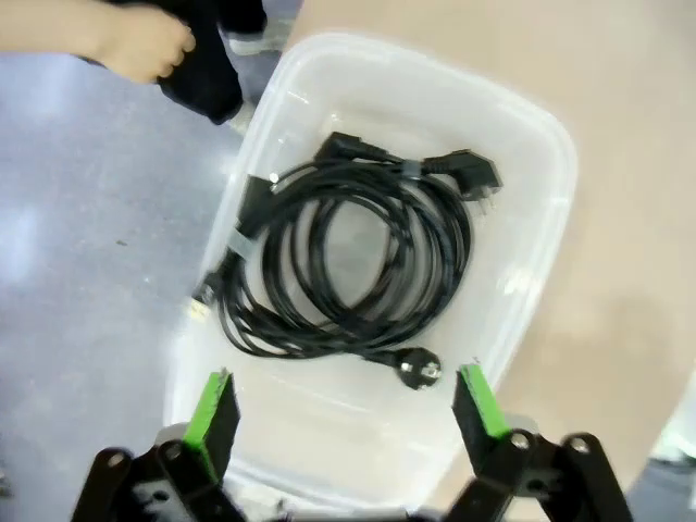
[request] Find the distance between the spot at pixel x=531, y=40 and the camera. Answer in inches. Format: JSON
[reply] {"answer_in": 12.2}
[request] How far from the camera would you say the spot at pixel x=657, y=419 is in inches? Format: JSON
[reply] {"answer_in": 14.5}
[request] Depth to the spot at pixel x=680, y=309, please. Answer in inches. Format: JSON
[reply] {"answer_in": 13.6}
